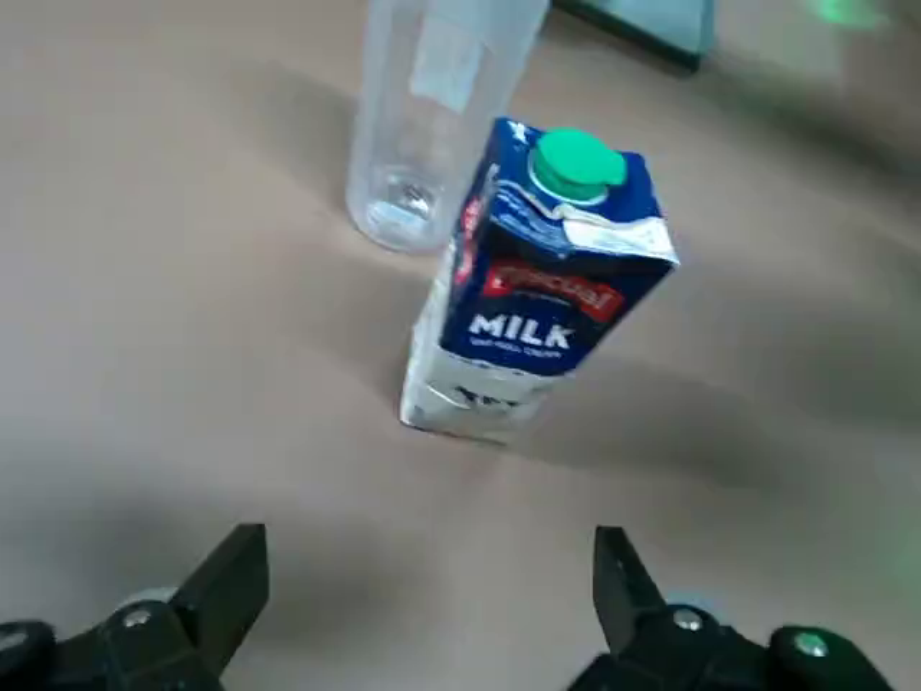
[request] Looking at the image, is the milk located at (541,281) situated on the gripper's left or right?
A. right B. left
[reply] A
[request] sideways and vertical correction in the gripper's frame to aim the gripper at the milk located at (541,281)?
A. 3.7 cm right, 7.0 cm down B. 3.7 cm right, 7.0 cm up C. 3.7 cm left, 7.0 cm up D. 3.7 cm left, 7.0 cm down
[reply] B
